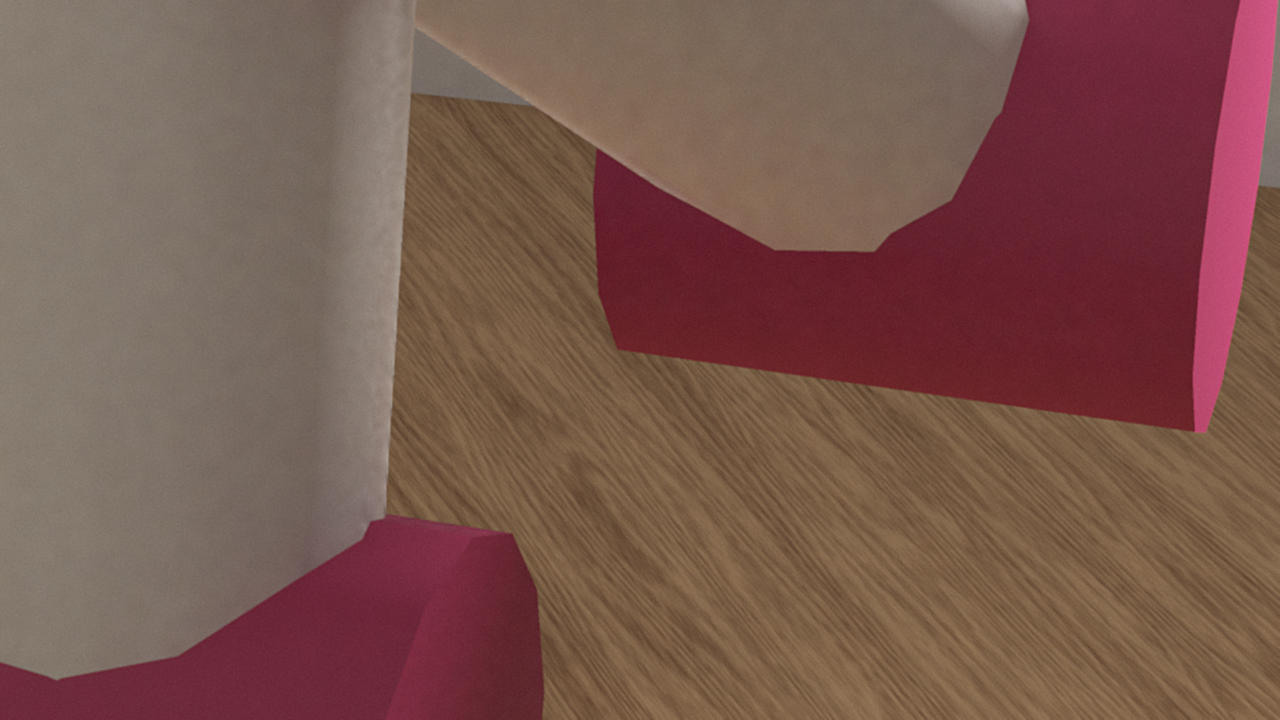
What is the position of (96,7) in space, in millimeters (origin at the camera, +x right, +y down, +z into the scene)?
(-74, -48, 511)

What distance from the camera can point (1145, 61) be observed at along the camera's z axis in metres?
0.634

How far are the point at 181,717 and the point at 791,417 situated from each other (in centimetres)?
204.9

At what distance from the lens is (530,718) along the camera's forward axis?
23.86 inches

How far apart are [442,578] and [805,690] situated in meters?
1.703

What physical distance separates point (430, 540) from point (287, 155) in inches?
2.62

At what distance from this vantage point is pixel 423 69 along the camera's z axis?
310.3 centimetres

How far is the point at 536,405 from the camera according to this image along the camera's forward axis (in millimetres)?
2580

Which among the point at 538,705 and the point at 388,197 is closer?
the point at 388,197

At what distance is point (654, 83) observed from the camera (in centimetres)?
59.7

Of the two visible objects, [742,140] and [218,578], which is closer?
[218,578]

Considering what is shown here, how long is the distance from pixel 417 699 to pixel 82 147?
9.4 centimetres

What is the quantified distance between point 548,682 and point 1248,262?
2.745ft

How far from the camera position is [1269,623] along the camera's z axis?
232.7 centimetres

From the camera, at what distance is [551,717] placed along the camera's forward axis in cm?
220.0

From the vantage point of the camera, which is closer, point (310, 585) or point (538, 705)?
point (310, 585)

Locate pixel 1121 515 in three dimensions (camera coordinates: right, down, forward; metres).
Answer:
(0.316, 0.102, 2.454)

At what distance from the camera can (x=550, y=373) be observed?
2.627 m

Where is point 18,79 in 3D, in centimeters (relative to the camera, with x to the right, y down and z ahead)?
(-8.6, -3.9, 51.7)

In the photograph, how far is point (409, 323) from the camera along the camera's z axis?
8.848 feet

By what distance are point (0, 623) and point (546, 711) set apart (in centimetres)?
167.7
